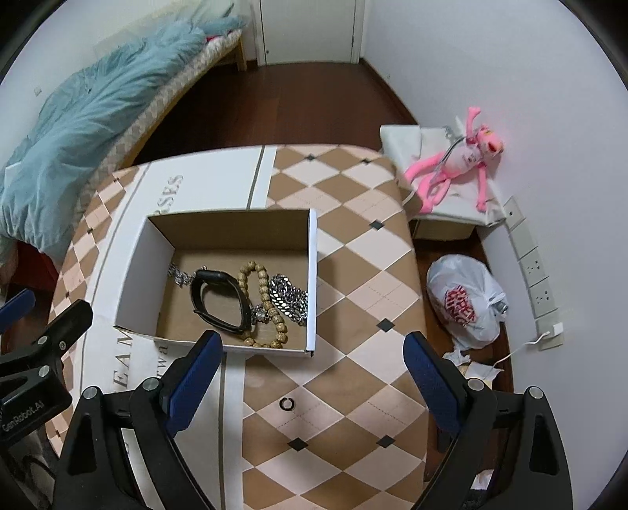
Which one is more in the foreground, the open cardboard box at x=311, y=274 or the pink plush toy at x=459, y=161? the open cardboard box
The plastic bag at x=464, y=300 and the table at x=353, y=243: which one is nearer to the camera? the table
Which one is deeper in the image, the black wristband at x=220, y=297 or point x=224, y=75? point x=224, y=75
